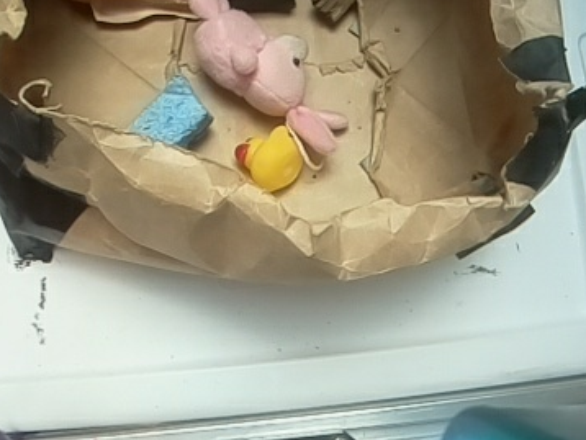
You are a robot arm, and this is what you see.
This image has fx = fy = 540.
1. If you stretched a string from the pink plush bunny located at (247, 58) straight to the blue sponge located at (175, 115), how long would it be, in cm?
Just about 4.6 centimetres.
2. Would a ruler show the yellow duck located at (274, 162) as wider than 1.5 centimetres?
Yes
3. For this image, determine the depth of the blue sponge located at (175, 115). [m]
It's roughly 0.277 metres from the lens.
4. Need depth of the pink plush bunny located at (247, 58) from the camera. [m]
That's 0.268 metres.
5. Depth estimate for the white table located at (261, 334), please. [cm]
Roughly 29.0 centimetres.
